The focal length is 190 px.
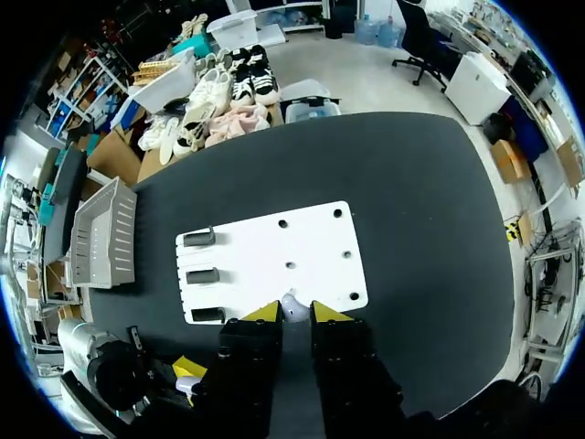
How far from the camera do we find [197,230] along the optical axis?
0.304 metres

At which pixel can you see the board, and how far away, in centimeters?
(274,261), 27.3 centimeters

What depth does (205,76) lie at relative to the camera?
61.0 centimetres

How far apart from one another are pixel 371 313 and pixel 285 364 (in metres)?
0.153

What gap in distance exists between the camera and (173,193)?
0.332 metres

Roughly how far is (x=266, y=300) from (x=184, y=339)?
19.2 centimetres

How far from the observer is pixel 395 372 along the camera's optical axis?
0.221 m

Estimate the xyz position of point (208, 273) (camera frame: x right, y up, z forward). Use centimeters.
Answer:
(-12.9, -6.4, 25.8)

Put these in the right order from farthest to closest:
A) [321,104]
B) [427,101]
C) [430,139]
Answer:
1. [427,101]
2. [321,104]
3. [430,139]

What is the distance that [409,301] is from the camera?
244 millimetres

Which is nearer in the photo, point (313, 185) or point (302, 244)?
point (302, 244)

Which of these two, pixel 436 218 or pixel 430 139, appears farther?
pixel 430 139

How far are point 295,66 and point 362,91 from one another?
778 millimetres

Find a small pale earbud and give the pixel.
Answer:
(292, 305)

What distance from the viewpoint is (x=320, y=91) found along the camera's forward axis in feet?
4.076

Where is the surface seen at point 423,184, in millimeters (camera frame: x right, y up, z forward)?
(222, 79, 278)

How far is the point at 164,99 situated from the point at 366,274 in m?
1.250

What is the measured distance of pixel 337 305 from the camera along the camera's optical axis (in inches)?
9.88

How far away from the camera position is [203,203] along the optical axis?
31.6cm
